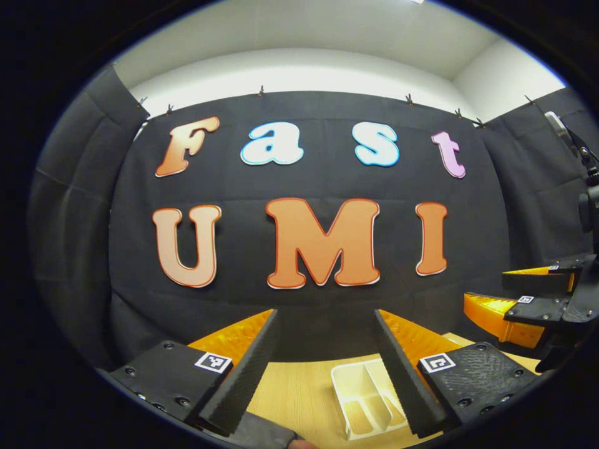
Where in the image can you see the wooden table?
[300, 393]

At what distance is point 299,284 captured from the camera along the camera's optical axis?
58.5 cm

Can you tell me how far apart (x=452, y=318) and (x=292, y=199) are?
80.6cm

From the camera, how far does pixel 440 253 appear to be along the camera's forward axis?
1.874ft

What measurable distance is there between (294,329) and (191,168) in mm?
729

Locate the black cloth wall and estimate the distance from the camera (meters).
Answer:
[325,299], 0.606 meters

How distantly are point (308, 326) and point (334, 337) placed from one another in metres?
0.105

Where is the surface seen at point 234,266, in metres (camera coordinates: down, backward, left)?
(0.152, -0.608, 0.213)

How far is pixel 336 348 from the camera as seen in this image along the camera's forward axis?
0.553 m

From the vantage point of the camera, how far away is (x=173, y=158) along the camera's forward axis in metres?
0.613

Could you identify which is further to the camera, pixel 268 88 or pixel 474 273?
pixel 268 88

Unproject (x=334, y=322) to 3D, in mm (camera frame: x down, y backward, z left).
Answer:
(380, -600, -112)

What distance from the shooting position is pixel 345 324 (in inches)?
23.69

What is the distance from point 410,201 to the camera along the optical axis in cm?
62.7

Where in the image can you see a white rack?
(362, 399)

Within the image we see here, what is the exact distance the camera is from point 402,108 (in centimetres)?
66.1

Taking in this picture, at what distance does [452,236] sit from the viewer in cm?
56.8

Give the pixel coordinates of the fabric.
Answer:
(263, 433)

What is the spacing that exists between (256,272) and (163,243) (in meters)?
0.361
